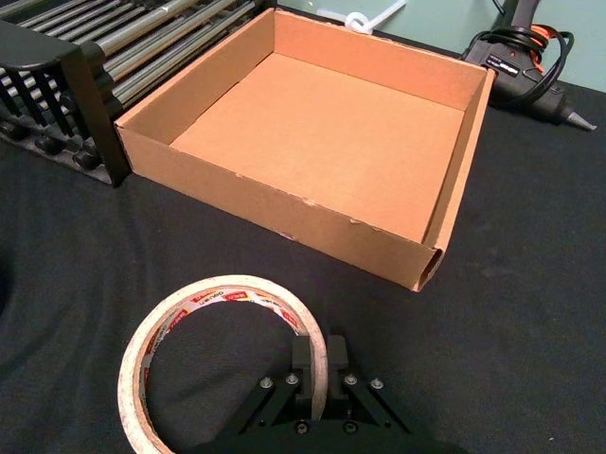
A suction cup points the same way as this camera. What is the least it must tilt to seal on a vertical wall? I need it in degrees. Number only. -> 51
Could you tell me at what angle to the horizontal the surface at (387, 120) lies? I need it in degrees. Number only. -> 0
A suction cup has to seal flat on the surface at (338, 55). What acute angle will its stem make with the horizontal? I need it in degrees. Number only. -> 3
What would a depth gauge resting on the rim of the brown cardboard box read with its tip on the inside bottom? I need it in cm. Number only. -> 3.7
